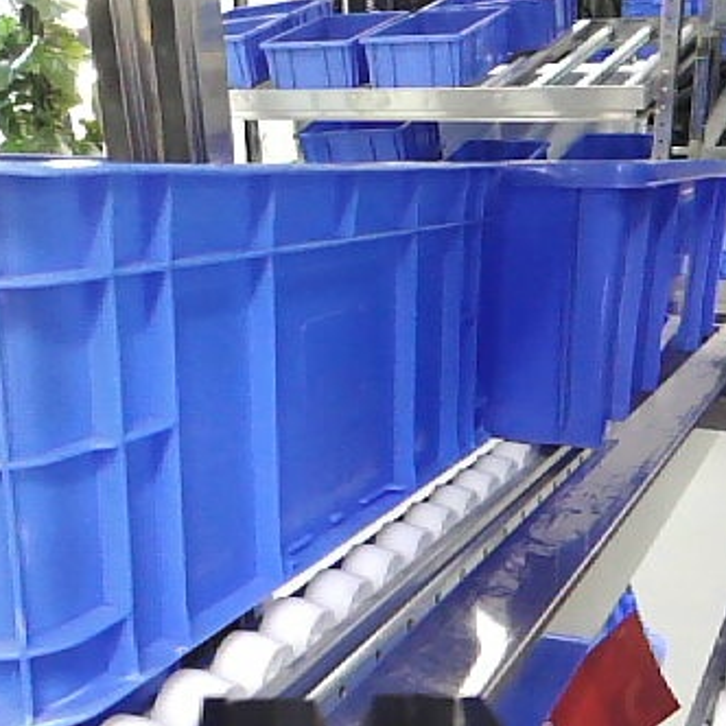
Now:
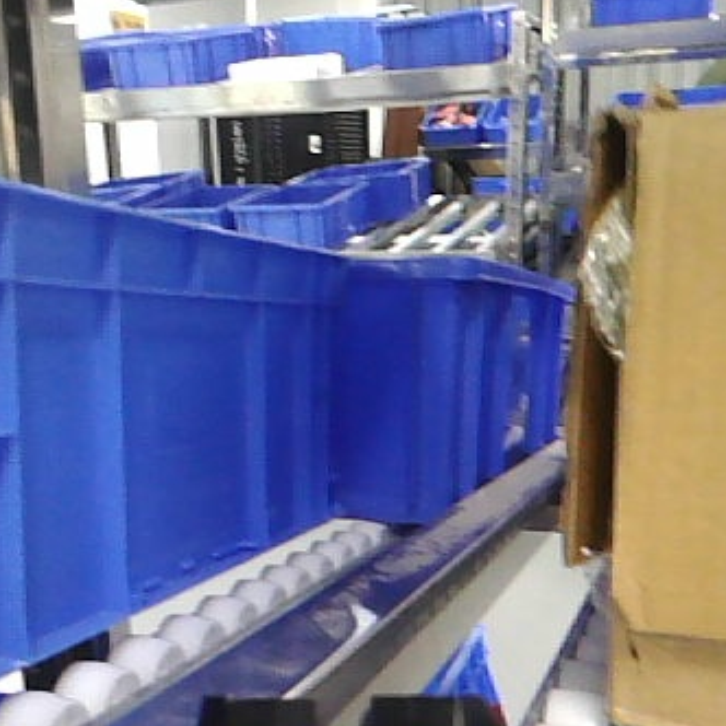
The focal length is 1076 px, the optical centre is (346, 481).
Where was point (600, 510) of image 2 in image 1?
out of view
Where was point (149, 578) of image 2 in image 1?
[300, 537]
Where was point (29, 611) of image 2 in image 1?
[189, 594]
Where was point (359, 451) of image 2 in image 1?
[507, 368]
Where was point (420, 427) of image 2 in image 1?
[573, 344]
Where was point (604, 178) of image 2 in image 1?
out of view
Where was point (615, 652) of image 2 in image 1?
out of view
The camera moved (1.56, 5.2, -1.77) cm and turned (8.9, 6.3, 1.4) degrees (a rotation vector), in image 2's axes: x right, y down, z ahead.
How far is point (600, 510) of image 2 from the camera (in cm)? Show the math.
Match in image 1: out of view, so can't triangulate
Estimated depth ≈ 36.3 cm
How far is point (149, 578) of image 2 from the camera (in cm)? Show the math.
Match in image 1: (300, 537)
Lens distortion: small
With the camera's turn undone = (300, 537) rotated by (-8.9, -6.3, -1.4) degrees = (182, 712)
Shift in y = 712 - 578 = 134 px
Pixels from centre = 712 - 481 = 231 px
Depth = (focal length × move down - pixels from centre × move ahead) / shift = (1076 × 5.2 - 231 × (-1.77)) / 134 = (5595.2 - (-408.87)) / 134 = 6004.07 / 134 = 44.8 cm
